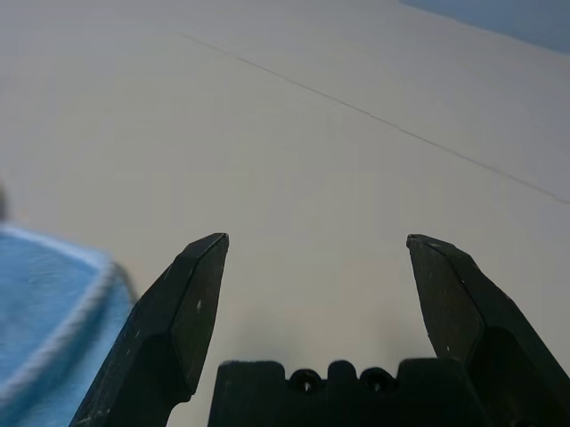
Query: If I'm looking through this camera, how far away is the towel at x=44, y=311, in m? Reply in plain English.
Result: From the viewpoint of this photo, the towel at x=44, y=311 is 0.180 metres away.
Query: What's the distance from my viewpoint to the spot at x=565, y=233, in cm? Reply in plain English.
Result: The spot at x=565, y=233 sits 30.5 centimetres from the camera.
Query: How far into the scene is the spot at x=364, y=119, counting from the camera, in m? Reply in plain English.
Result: Seen from the camera, the spot at x=364, y=119 lies at a depth of 0.402 metres.
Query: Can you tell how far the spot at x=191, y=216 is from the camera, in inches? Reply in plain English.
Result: From the lens, the spot at x=191, y=216 is about 9.6 inches away.
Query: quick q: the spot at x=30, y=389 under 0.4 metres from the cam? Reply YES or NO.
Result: YES.
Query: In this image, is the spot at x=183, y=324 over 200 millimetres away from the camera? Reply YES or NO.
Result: NO.
